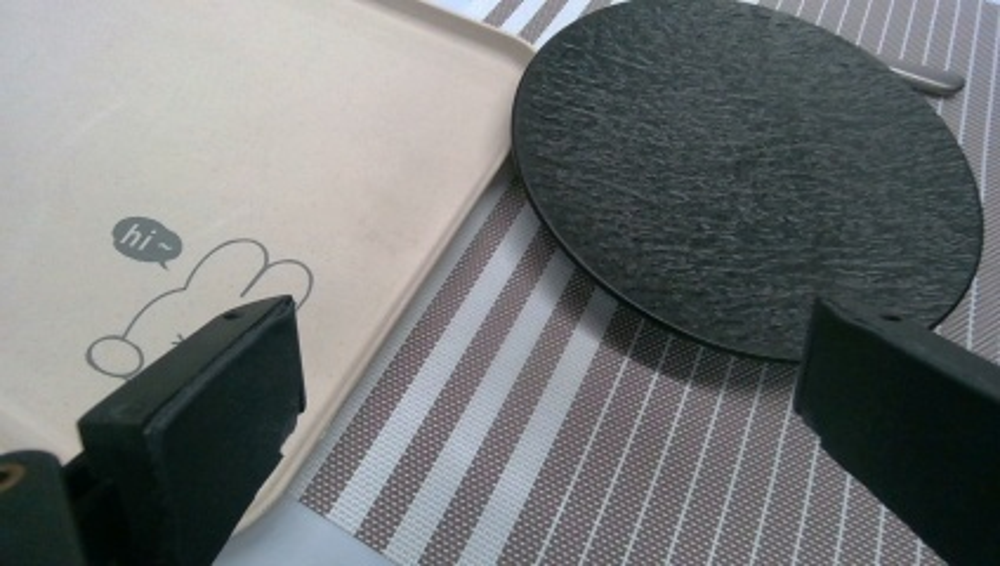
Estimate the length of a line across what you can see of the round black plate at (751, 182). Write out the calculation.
Actual size ≈ 21.1 cm
Edges: (528, 69), (965, 287)
Size in pixels = sqrt((965 - 528)^2 + (287 - 69)^2) = 488 px
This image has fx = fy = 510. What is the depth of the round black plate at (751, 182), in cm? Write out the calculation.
Depth = focal length * actual size / size in pixels = 510 * 21.1 / 488 = 22.1 cm
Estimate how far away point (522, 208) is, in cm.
23.6
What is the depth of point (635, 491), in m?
0.18
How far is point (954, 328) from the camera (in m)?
0.23
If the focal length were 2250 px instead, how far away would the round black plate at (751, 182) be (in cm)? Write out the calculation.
Depth = focal length * actual size / size in pixels = 2250 * 21.1 / 488 = 97.3 cm
